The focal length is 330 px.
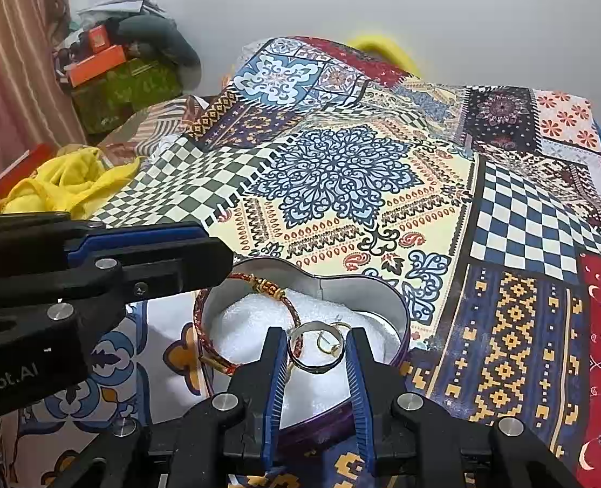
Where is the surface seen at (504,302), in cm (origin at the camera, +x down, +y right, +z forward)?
(3.3, 11.8, 16.5)

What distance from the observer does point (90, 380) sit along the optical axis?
0.134 m

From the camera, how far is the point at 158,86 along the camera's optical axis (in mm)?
1412

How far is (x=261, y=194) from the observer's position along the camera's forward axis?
0.262m

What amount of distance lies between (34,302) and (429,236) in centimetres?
21.2

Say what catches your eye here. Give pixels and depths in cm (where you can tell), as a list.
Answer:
- small gold ring (329, 339)
- heart-shaped tin (394, 310): 14.8 cm
- red braided bracelet (213, 315)

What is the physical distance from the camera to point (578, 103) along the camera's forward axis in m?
0.430

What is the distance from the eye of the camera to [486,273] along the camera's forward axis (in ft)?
0.604

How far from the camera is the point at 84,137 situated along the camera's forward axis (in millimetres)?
1492

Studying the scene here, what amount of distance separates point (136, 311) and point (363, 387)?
0.141 metres

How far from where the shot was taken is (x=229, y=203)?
25.8cm

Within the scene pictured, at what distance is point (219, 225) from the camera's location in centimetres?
24.2

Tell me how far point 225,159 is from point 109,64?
4.226 ft

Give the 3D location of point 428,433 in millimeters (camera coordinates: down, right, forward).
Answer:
(42, 28, 62)

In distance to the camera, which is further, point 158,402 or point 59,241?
point 158,402

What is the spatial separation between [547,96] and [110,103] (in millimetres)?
1618

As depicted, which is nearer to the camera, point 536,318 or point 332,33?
point 536,318

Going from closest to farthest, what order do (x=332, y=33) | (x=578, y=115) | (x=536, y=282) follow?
1. (x=536, y=282)
2. (x=578, y=115)
3. (x=332, y=33)
